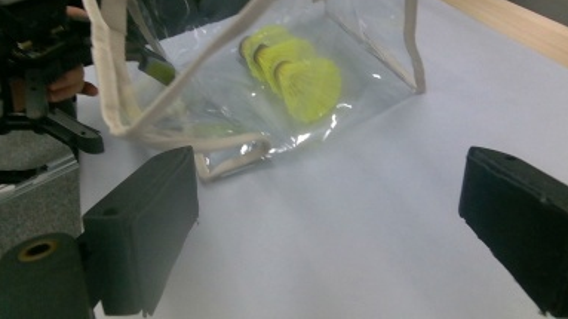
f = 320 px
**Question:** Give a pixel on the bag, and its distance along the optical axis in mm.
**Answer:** (371, 45), 398 millimeters

